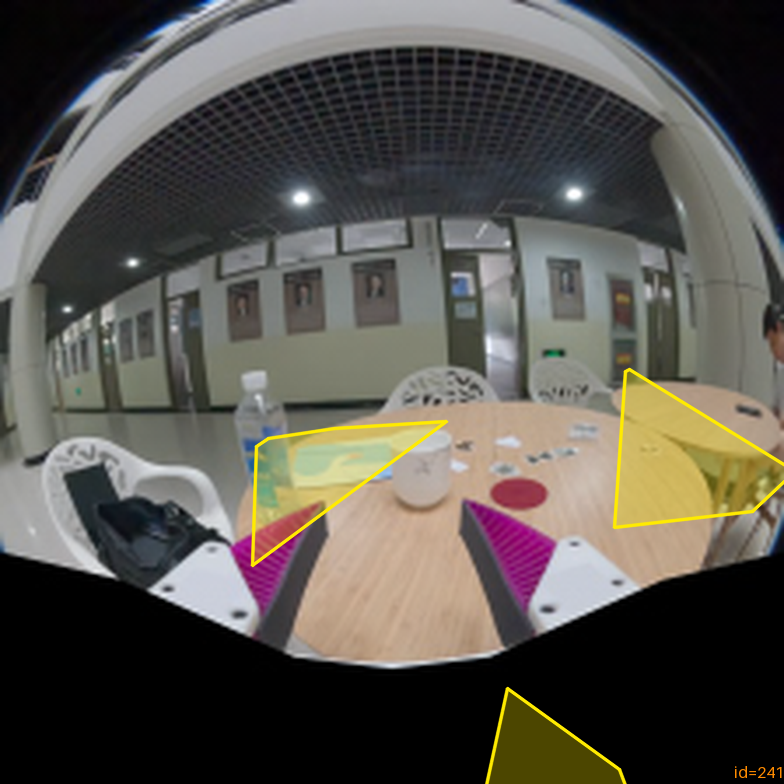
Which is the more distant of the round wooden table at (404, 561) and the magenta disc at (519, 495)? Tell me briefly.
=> The farther one is the magenta disc.
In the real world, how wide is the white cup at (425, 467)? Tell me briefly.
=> Somewhere near 76 millimetres.
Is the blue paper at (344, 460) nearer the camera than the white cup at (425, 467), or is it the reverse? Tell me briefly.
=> The white cup, by the look of it.
